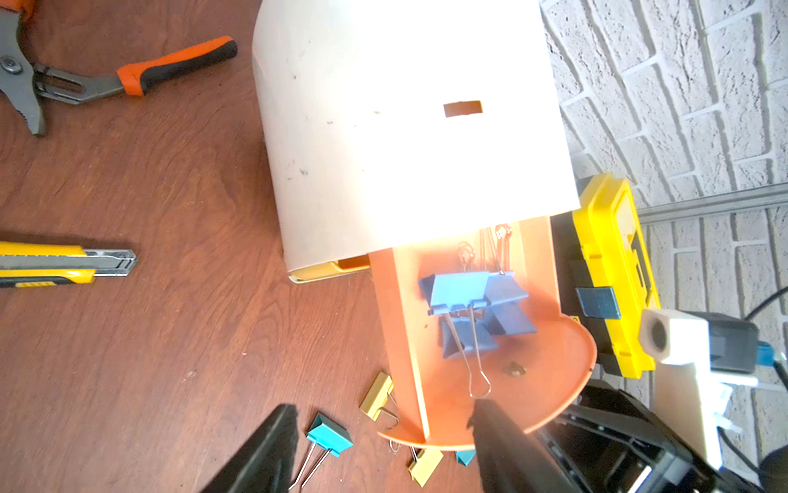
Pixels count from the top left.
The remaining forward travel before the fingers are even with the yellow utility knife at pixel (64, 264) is 12.0 centimetres.
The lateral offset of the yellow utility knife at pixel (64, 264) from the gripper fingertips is 24.4 centimetres to the left.
